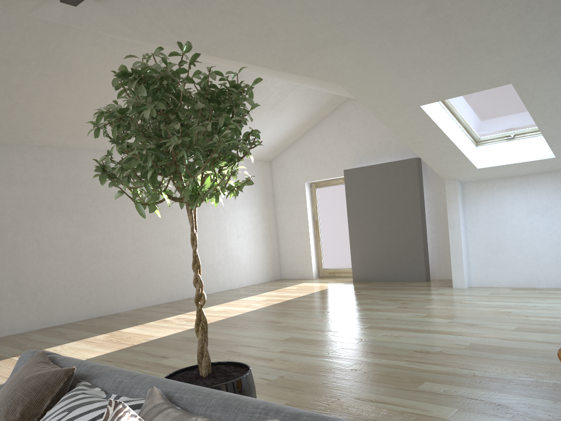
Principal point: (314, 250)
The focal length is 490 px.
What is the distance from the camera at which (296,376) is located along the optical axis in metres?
3.91

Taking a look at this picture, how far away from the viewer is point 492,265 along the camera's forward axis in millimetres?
7498

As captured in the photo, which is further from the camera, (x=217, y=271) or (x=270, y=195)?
(x=270, y=195)

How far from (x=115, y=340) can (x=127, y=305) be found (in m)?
2.57

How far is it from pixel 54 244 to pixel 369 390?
241 inches

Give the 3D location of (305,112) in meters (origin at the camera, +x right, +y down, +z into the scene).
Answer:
(-0.16, -2.76, 9.68)

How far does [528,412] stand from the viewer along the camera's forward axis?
284 cm

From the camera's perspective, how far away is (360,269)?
9.68m

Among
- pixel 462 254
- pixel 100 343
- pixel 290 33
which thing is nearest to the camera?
pixel 290 33

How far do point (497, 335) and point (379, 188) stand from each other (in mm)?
5036

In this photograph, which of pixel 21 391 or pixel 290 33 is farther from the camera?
pixel 290 33

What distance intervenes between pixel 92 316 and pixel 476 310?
5.99 m

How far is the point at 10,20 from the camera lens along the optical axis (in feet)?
16.9

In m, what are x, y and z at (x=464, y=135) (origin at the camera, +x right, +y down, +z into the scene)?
(2.10, -1.60, 6.77)

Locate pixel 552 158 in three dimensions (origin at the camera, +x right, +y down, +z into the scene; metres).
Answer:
(3.18, -1.23, 6.48)

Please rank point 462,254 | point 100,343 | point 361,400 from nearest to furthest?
1. point 361,400
2. point 100,343
3. point 462,254

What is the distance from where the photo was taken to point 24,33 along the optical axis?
538 cm

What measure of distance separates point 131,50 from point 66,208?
9.45ft

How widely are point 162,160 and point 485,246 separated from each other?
645cm

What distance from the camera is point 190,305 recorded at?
8498 mm

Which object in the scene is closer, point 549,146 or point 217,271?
point 549,146

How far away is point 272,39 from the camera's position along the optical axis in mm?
4958

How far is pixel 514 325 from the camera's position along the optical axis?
495 cm
